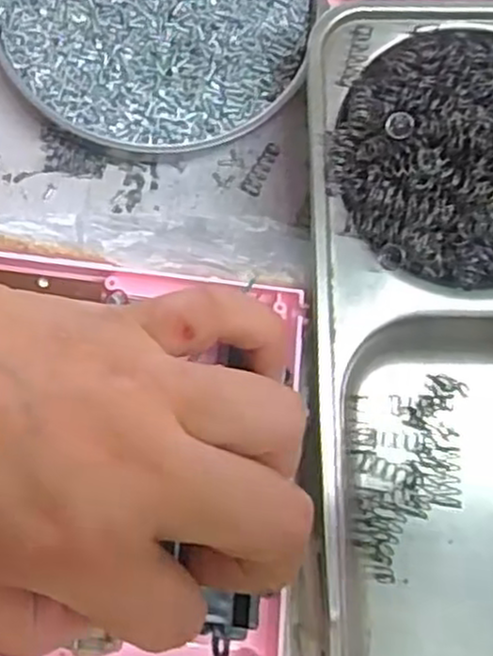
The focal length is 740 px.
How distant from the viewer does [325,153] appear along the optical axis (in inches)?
10.40

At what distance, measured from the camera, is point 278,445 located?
19.6cm

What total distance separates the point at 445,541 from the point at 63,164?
20.9 cm

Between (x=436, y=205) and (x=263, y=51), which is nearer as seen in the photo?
(x=436, y=205)

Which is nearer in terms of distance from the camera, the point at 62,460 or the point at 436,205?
the point at 62,460

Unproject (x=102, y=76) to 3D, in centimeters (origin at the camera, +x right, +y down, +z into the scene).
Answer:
(-5.9, -10.3, 29.2)

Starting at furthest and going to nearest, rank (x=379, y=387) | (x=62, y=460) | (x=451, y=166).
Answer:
(x=379, y=387)
(x=451, y=166)
(x=62, y=460)

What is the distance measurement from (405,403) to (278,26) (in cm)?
16.0

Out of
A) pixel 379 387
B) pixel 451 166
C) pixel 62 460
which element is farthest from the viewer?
pixel 379 387

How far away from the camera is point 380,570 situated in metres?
0.293

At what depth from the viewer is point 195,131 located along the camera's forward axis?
28.9 cm

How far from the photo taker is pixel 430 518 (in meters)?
0.297

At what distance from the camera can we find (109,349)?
19.4 cm

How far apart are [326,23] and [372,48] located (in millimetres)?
20

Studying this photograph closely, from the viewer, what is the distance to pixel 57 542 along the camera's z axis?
0.558 feet

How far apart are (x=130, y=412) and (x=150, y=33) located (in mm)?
183

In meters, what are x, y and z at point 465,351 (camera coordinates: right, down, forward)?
(0.082, 0.008, 0.297)

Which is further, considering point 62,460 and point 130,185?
point 130,185

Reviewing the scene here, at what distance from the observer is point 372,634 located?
0.958 feet

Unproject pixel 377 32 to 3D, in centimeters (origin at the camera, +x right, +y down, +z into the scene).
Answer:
(4.8, -11.0, 27.4)

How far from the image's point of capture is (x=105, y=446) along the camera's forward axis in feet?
0.584

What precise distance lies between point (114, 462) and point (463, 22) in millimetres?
210

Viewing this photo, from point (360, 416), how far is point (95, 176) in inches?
5.60
